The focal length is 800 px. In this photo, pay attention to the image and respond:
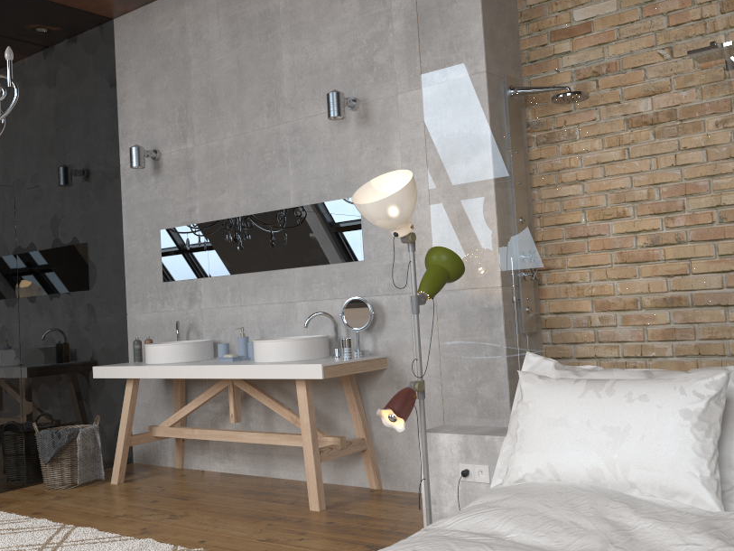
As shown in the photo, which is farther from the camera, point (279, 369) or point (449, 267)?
point (279, 369)

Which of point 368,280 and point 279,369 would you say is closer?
point 279,369

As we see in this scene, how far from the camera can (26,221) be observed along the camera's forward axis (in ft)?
18.0

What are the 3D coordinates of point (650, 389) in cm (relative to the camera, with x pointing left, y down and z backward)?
(-89, 36, -250)

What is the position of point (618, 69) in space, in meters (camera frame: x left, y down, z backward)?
(-0.98, -0.80, -3.08)

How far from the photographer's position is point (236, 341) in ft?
17.5

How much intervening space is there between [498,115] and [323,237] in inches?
67.9

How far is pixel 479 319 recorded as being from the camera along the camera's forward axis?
3.47 m

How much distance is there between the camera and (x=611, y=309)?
10.2ft

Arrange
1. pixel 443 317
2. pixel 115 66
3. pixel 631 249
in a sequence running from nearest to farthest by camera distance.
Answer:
pixel 631 249 < pixel 443 317 < pixel 115 66

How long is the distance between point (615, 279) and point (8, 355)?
4035 millimetres

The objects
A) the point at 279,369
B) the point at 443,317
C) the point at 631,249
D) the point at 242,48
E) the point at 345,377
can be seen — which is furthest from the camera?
the point at 242,48

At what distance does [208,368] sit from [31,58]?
2.66m

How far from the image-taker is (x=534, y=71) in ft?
10.8

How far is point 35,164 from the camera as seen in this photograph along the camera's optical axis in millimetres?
5572

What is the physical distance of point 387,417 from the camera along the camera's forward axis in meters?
3.17

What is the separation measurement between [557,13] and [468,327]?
4.50 feet

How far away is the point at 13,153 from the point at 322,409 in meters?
2.74

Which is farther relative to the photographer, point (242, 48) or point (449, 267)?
point (242, 48)

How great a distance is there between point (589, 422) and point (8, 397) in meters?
4.13

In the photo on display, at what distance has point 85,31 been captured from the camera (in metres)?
5.95

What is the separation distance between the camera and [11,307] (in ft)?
17.6

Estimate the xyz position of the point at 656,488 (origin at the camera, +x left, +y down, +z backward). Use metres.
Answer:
(-0.87, 0.63, -2.38)
